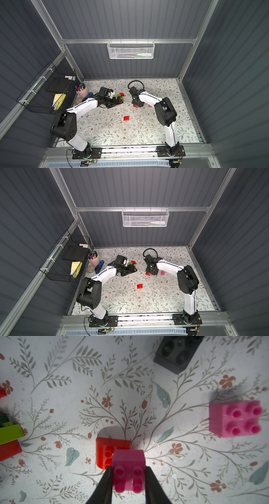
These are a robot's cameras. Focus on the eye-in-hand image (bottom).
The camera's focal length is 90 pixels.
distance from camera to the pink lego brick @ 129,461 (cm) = 8.5
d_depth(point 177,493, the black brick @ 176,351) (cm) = 4.7
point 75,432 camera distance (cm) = 13.4
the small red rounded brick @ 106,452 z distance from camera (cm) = 11.3
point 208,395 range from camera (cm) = 10.9
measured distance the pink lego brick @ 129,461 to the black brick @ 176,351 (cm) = 10.4
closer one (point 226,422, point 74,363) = point 226,422
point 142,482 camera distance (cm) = 8.6
